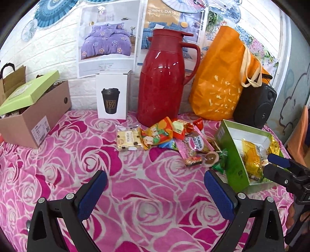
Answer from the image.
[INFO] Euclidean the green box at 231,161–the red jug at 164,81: 10.4 inches.
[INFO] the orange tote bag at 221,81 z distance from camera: 12.6 inches.
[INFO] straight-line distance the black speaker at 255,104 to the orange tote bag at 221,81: 6.6 inches.
